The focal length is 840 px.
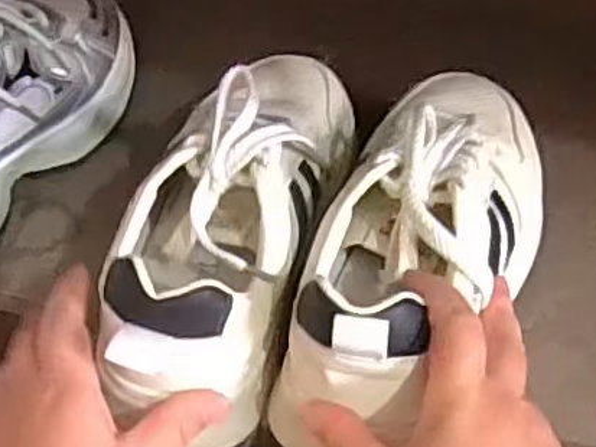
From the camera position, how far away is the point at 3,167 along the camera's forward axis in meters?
0.463

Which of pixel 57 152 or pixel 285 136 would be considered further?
pixel 57 152

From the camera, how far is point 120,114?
1.785ft

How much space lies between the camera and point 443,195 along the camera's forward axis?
1.253 feet

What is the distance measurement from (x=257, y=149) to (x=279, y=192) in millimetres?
23

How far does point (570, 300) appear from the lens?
46.2cm

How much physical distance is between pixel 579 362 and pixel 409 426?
14.9 cm

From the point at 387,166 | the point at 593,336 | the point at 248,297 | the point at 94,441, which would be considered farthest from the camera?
the point at 593,336

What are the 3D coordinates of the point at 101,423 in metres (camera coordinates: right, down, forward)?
(-0.079, 0.080, 0.327)

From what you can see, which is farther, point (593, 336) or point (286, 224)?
point (593, 336)

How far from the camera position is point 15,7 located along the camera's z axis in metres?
0.499

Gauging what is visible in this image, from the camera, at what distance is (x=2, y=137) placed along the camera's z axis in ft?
1.496

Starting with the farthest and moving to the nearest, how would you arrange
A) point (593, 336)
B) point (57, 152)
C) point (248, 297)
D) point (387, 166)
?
point (57, 152)
point (593, 336)
point (387, 166)
point (248, 297)

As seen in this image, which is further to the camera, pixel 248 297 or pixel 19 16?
pixel 19 16

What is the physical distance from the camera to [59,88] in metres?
0.495

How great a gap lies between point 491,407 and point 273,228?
122mm

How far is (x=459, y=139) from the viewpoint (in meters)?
0.417

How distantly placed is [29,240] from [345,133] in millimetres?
192

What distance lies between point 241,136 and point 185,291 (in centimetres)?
9.3

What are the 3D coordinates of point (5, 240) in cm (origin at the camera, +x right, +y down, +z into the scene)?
(-17.0, 0.9, 47.5)

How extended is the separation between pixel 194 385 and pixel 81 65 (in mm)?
250

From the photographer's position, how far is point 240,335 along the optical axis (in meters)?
0.354

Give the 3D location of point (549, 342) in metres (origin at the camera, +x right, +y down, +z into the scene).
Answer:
(0.129, 0.062, 0.444)
